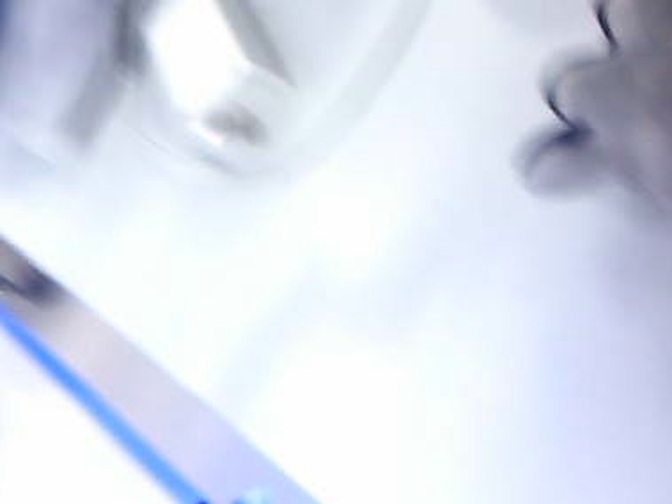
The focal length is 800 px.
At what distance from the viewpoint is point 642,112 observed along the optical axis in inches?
8.26

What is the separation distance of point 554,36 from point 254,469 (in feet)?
0.674

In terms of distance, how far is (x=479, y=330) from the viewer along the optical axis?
0.940 feet

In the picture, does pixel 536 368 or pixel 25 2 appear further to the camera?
pixel 25 2

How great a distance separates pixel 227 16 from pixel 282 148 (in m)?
0.070

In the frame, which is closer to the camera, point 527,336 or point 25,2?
point 527,336

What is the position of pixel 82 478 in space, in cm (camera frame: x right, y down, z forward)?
(-12.5, 11.1, 40.2)

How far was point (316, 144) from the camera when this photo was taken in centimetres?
35.3

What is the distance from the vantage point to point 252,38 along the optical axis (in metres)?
0.379

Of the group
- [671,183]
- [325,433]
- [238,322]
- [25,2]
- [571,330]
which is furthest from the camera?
[25,2]

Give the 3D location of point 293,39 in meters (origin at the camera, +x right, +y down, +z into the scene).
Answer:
(-0.020, -0.100, 0.376)

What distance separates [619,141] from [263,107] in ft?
0.642

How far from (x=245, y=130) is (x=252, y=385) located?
12.0cm

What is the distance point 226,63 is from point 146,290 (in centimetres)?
12.3

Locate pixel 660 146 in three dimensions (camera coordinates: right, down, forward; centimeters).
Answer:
(8.3, -2.7, 21.1)

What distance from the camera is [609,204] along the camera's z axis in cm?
26.7

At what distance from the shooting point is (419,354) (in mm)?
299

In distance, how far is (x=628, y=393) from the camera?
0.252 meters

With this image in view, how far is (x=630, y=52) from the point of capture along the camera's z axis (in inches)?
8.26

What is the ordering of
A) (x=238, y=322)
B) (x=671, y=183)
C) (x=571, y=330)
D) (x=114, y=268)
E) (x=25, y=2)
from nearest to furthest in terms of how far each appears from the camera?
(x=671, y=183), (x=571, y=330), (x=238, y=322), (x=114, y=268), (x=25, y=2)

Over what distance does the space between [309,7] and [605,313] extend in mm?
200

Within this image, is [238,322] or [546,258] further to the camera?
[238,322]

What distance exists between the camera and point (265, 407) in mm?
340
